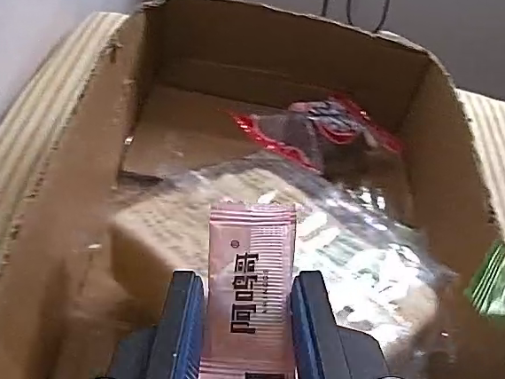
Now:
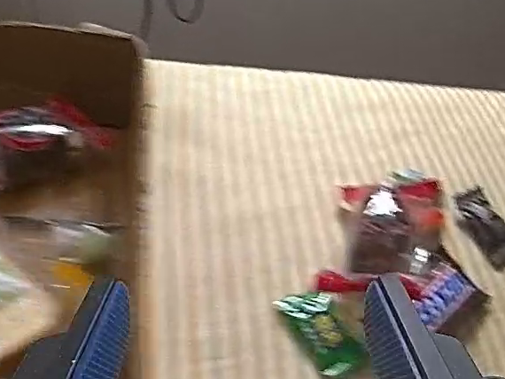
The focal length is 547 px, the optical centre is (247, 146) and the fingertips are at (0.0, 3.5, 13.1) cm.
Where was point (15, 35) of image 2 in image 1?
[309, 27]
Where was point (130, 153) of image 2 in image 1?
[440, 160]
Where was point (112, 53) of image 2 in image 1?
[406, 63]
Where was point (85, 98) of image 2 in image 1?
[363, 100]
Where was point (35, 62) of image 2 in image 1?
[321, 57]
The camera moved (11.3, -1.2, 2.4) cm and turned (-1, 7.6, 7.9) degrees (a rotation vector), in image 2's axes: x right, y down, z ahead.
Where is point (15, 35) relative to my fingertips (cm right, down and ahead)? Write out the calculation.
Same point in image 1: (309, 27)
Lens distortion: too large to triangulate
Estimated depth ~ 27.5 cm
Right of the camera ~ -12.7 cm
Down from the camera ~ -6.0 cm
Offset = (right, down, depth) - fingertips = (-12.7, -6.0, 27.5) - (0.0, 3.5, 13.1) = (-12.7, -9.5, 14.4) cm
Between the fingers? no
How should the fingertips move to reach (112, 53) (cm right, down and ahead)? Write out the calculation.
Same point in image 1: (406, 63)
Lens distortion: small
Without the rotation = (406, 63) rotated by (1, -7.6, -7.9) degrees = (317, 40)
Shift in x = 317 - 112 = 205 px
Pixels from centre = 317 - 247 = 70 px
Depth = (focal length * move right - pixels from centre * move ahead) / shift = (547 * 11.3 - 70 * 2.4) / 205 = (6181.1 - 168) / 205 = 6013.1 / 205 = 29.3 cm
Right of the camera ~ -7.5 cm
Down from the camera ~ -5.1 cm
Offset = (right, down, depth) - fingertips = (-7.5, -5.1, 29.3) - (0.0, 3.5, 13.1) = (-7.5, -8.6, 16.2) cm
Between the fingers? no
